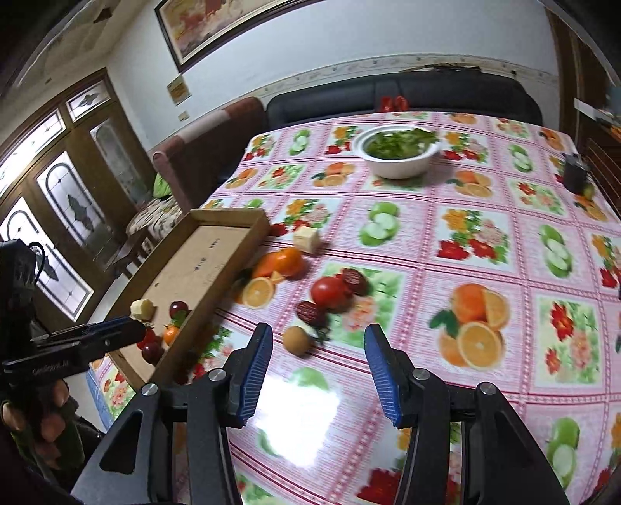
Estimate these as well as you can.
**If the dark red round fruit @ (177, 305) and the tomato @ (328, 291) were packed into a tray keeping their left-to-right order from the photo, which end would the dark red round fruit @ (177, 305) go in, right or left?
(A) right (B) left**
(B) left

**Suppose someone rolled the tomato @ (328, 291) directly at the dark red round fruit @ (177, 305). Would it head toward the left or right of the photo?
(A) left (B) right**
(A) left

